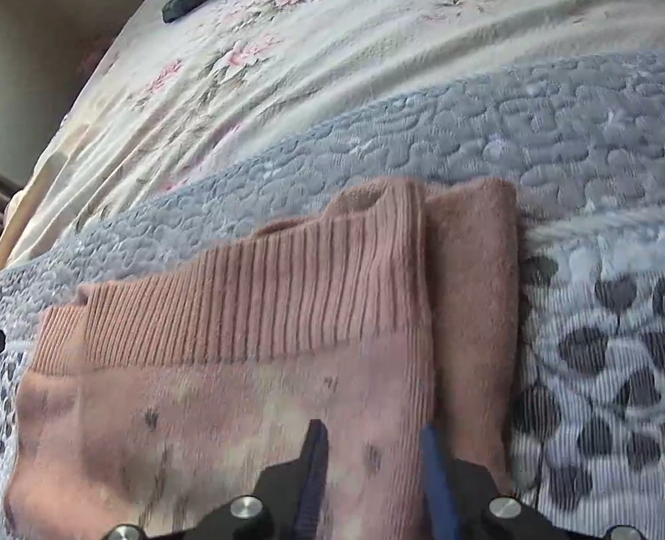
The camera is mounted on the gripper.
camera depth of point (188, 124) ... 0.51 m.
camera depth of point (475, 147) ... 0.25 m.
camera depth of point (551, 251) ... 0.18 m.
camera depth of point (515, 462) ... 0.14 m.
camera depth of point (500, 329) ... 0.16 m.
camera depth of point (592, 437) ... 0.13 m.
